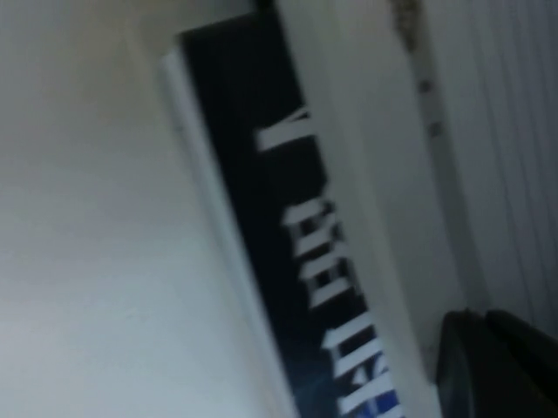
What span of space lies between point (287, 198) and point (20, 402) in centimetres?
8.7

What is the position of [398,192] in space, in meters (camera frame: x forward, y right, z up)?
(0.109, 0.026, 0.005)

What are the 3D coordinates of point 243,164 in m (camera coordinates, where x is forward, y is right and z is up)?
(0.107, -0.006, 0.011)

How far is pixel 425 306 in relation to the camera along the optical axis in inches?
4.47

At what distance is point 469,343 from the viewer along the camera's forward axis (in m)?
0.095

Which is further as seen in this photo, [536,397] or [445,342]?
[445,342]

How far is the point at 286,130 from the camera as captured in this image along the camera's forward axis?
0.107m

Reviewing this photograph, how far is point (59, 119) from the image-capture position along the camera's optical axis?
13.1 cm

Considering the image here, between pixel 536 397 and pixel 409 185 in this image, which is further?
pixel 409 185

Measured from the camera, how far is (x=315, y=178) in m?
0.111

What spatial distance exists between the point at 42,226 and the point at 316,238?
69 mm

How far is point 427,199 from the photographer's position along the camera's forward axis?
0.113m

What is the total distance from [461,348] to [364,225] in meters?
0.031

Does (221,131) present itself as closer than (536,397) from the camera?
No

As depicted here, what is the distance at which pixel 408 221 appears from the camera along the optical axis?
0.111m

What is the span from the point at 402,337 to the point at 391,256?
0.020 metres

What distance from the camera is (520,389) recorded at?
0.263 feet

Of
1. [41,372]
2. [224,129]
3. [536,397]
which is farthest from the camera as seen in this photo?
[41,372]

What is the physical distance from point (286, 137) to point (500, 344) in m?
0.056

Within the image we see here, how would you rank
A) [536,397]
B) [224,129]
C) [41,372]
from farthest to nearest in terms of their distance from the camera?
1. [41,372]
2. [224,129]
3. [536,397]

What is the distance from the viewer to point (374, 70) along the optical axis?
0.341ft

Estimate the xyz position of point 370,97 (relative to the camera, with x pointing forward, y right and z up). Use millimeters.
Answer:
(104, 19, 24)
